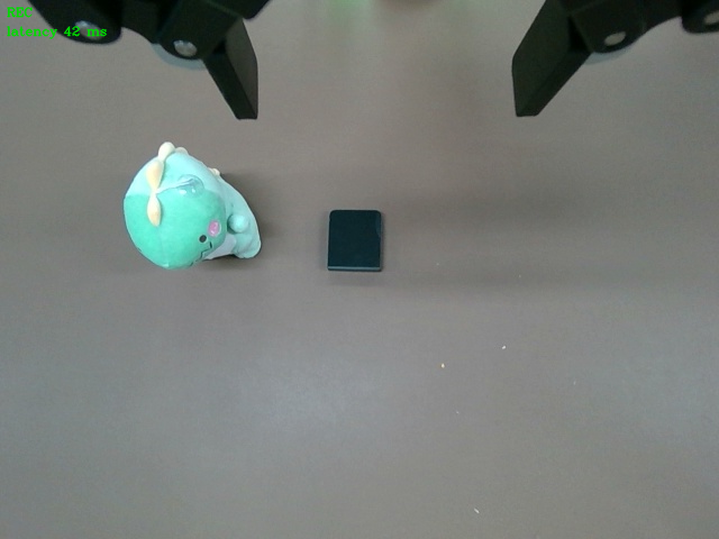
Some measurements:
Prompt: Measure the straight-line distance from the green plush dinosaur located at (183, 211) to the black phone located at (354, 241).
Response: 23.2 cm

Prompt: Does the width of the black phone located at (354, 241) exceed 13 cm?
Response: no

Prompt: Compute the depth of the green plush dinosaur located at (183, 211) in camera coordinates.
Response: 43.6 cm

